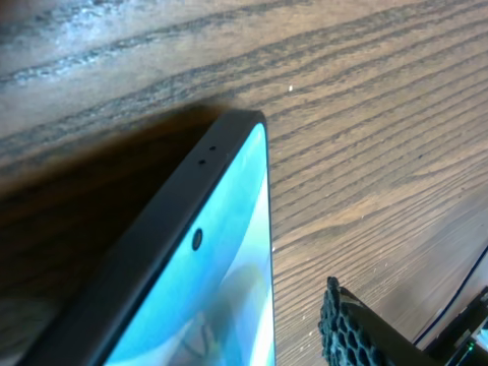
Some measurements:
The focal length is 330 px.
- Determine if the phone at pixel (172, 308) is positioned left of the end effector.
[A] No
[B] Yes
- [B]
